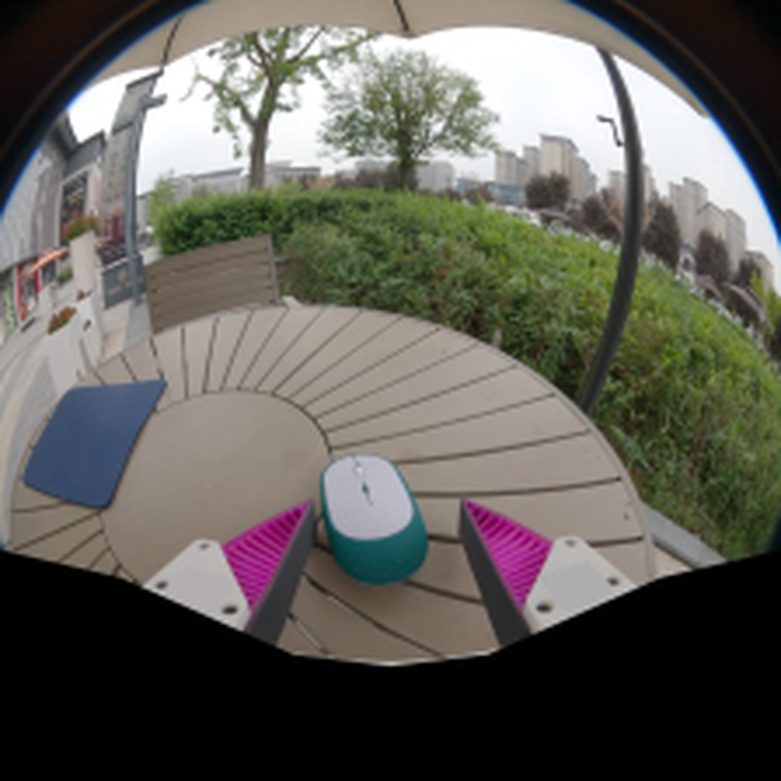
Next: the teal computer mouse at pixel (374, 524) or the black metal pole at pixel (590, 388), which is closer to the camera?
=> The teal computer mouse
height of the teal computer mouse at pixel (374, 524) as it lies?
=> 0.030 meters
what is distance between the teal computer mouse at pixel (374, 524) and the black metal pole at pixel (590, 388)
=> 0.717 meters
